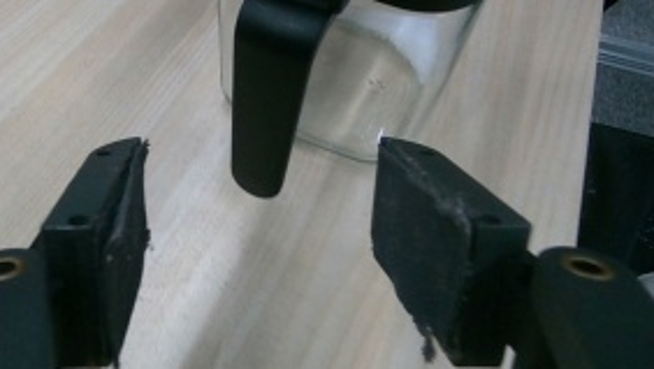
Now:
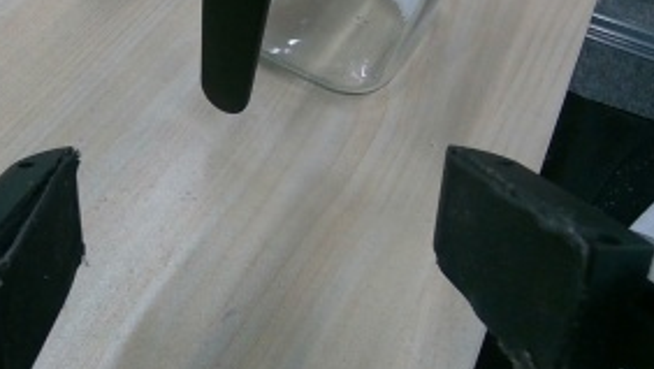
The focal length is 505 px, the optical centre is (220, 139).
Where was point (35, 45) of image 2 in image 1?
[50, 136]
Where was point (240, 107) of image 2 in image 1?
[273, 192]
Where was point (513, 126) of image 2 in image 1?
[543, 180]
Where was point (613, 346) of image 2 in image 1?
on the gripper
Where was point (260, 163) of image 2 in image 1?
[296, 244]
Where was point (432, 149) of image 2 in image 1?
hidden
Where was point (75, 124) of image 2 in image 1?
hidden
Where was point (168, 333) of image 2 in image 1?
out of view
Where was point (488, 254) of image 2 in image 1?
on the gripper
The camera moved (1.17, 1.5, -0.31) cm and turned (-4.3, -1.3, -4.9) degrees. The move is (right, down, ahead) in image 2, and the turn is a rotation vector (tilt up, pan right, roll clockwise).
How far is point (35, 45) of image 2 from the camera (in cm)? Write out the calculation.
In image 1: (50, 136)
Lens distortion: small
Corrected for the turn = (50, 136) rotated by (4.3, 1.3, 4.9) degrees = (64, 84)
Disparity in y = 84 − 45 = 39 px
Pixels from centre = 84 − 139 = -55 px
Depth = (focal length × move down − pixels from centre × move ahead) / disparity = (505 × 1.5 − (-55) × (-0.31)) / 39 = (757.5 − 17.05) / 39 = 740.45 / 39 = 19.0 cm
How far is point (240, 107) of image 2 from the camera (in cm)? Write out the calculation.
In image 1: (273, 192)
Lens distortion: small
Corrected for the turn = (273, 192) rotated by (4.3, 1.3, 4.9) degrees = (281, 159)
Disparity in y = 159 − 107 = 52 px
Pixels from centre = 159 − 139 = 20 px
Depth = (focal length × move down − pixels from centre × move ahead) / disparity = (505 × 1.5 − 20 × (-0.31)) / 52 = (757.5 − (-6.2)) / 52 = 763.7 / 52 = 14.7 cm
